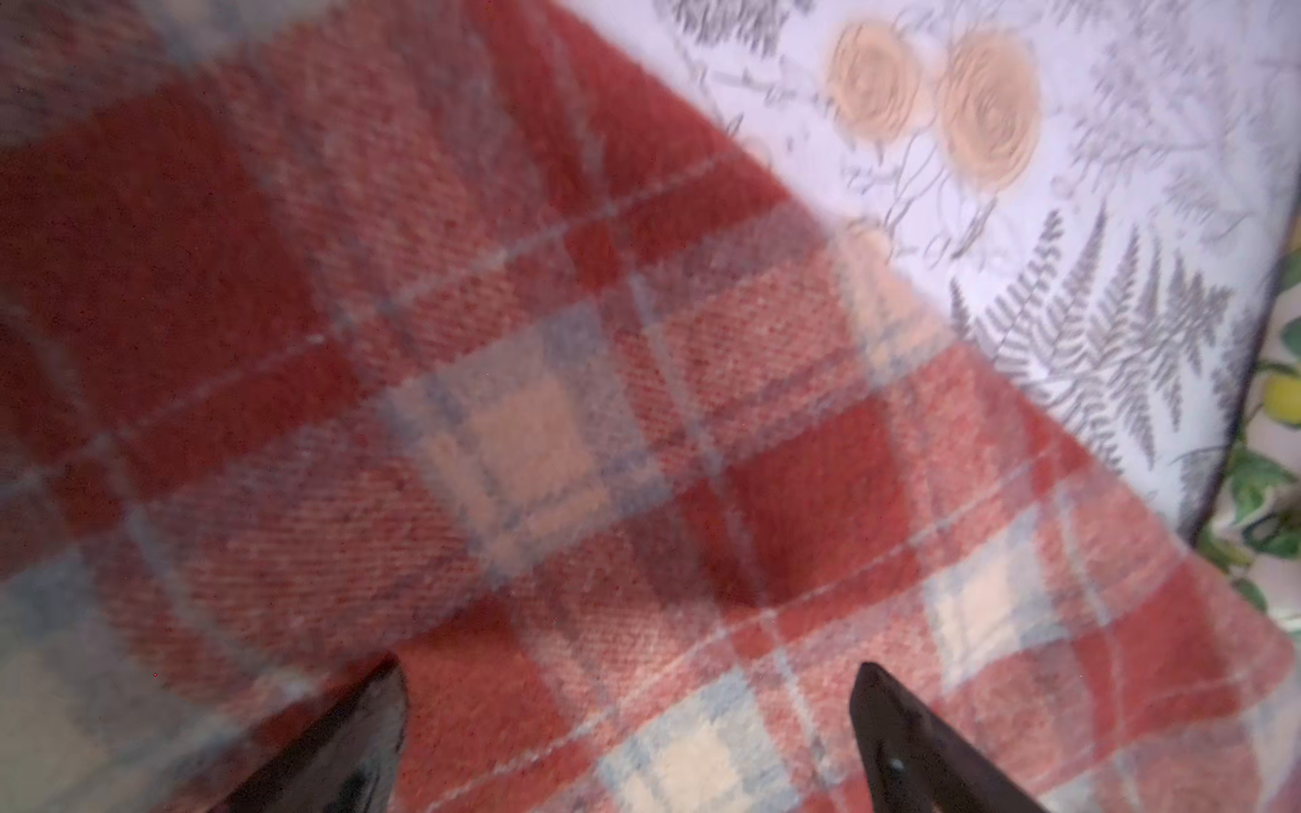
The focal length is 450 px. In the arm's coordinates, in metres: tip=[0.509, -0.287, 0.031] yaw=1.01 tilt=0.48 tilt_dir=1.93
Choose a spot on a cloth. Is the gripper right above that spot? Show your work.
Cloth: at (458, 379)
Going straight down, the gripper lands at: (610, 653)
Gap right in the image: about -0.032 m
Gap up in the image: about 0.060 m
Image right, in the arm's axes = (cos(yaw), sin(yaw)) = (cos(1.01), sin(1.01)) = (0.532, 0.847)
Image up, in the arm's axes = (-sin(yaw), cos(yaw)) = (-0.847, 0.532)
Move = gap right * image right + gap up * image up = -0.032 * (0.532, 0.847) + 0.060 * (-0.847, 0.532) = (-0.068, 0.005) m
New position = tip + move = (0.509, -0.287) + (-0.068, 0.005) = (0.441, -0.282) m
Length of the move = sqrt((-0.068)^2 + 0.005^2) = 0.068 m
Lined up (within 0.02 m)? 0.068 >= 0.02, so no
